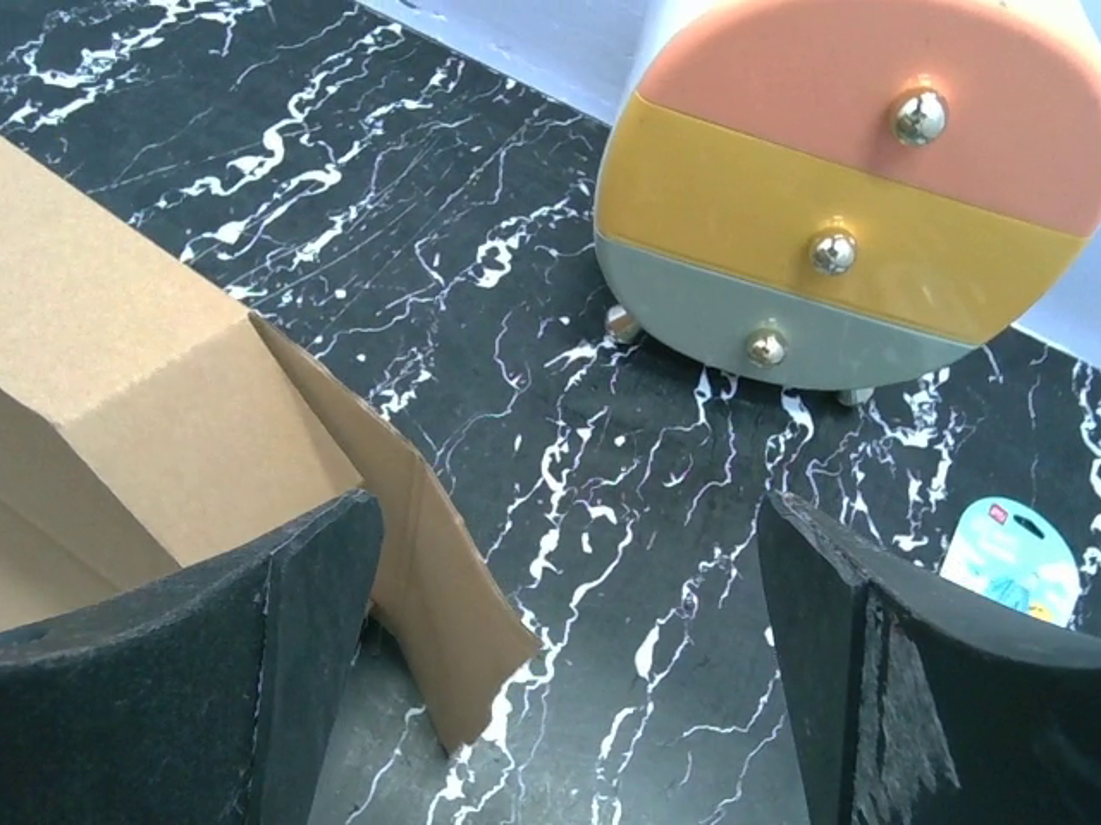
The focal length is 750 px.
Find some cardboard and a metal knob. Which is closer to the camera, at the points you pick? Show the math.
Cardboard: pixel (112, 428), depth ≈ 17.7 cm
Metal knob: pixel (919, 119), depth ≈ 29.1 cm
Depths: 17.7 < 29.1
Closer: cardboard
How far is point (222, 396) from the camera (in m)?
0.200
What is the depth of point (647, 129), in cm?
32.9
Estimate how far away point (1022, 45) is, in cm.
27.4
